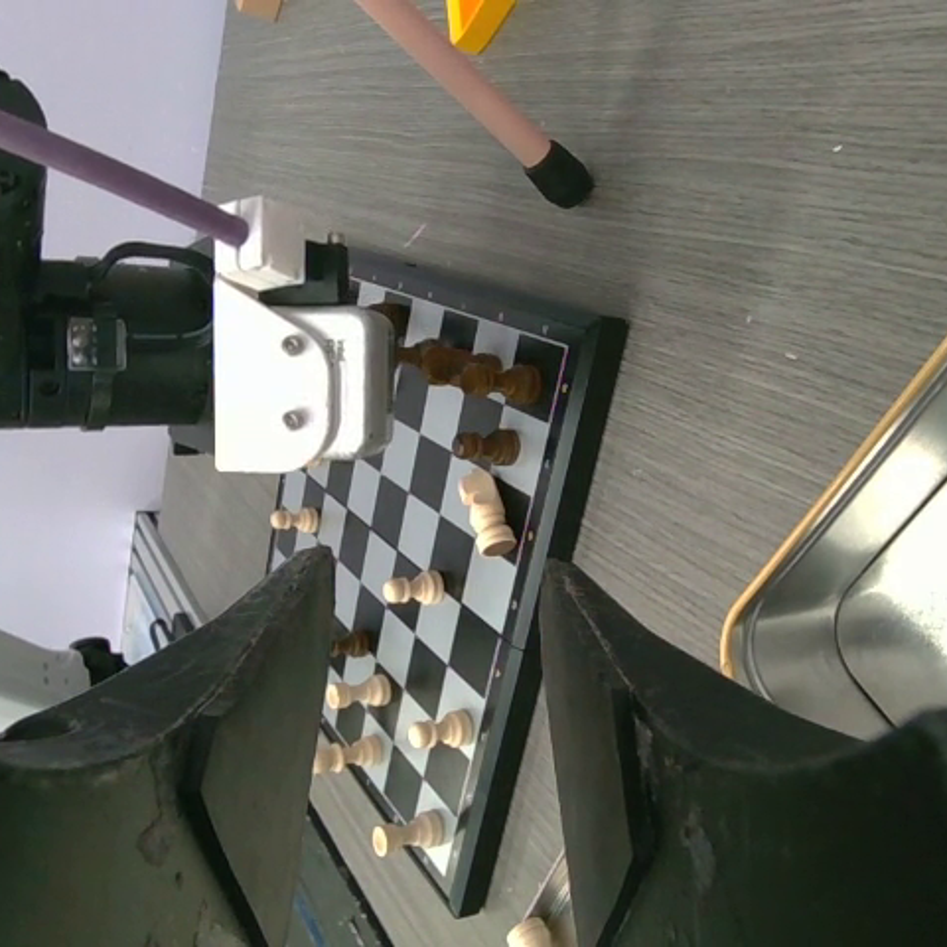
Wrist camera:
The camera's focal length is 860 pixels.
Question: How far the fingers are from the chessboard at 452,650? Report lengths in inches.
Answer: 10.3

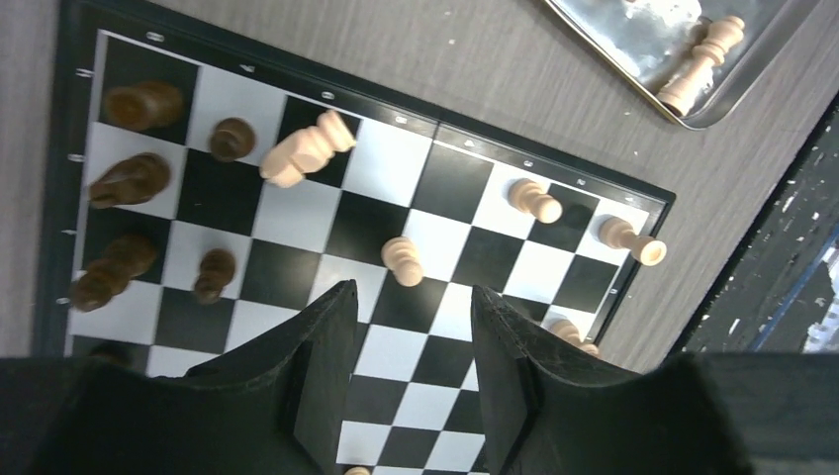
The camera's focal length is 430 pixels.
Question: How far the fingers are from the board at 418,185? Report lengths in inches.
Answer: 2.5

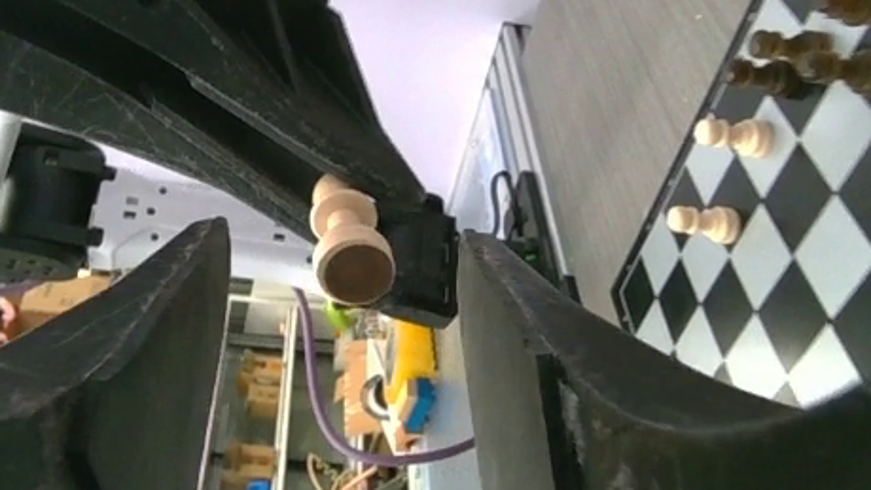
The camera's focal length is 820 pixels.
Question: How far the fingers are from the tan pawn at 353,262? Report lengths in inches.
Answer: 0.7

